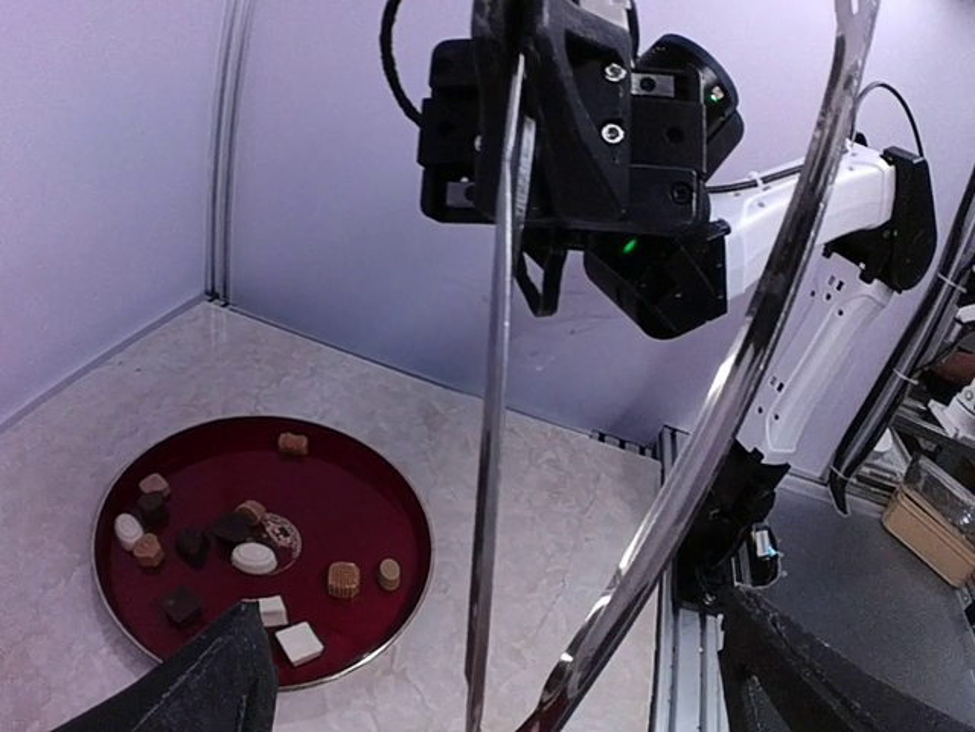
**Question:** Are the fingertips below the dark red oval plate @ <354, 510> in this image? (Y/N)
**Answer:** Y

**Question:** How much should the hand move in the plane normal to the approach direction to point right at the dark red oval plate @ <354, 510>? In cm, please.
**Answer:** left 12.7 cm, down 24.7 cm

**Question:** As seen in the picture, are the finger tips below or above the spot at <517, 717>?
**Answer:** above

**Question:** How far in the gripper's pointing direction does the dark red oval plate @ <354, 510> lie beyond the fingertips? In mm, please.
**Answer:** 316 mm

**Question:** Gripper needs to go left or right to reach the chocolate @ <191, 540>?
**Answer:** left

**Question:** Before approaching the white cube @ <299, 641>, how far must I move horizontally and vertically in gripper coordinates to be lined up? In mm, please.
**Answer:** left 138 mm, down 241 mm

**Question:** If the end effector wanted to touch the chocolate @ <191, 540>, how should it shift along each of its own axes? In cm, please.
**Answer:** left 24.8 cm, down 21.2 cm, forward 22.3 cm

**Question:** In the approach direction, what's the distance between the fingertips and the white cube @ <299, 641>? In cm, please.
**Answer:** 15.7 cm

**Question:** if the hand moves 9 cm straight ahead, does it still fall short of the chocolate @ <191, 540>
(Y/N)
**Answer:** Y

